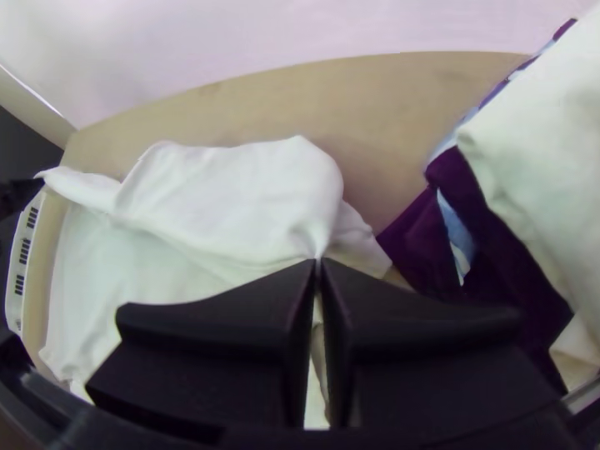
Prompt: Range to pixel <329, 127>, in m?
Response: 0.253 m

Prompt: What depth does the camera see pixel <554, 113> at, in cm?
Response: 5.3 cm

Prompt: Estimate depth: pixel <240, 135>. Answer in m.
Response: 0.295 m

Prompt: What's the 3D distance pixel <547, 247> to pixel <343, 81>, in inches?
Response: 10.0 in

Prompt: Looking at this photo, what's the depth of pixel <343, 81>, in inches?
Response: 10.4 in

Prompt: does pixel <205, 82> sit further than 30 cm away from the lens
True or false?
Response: true

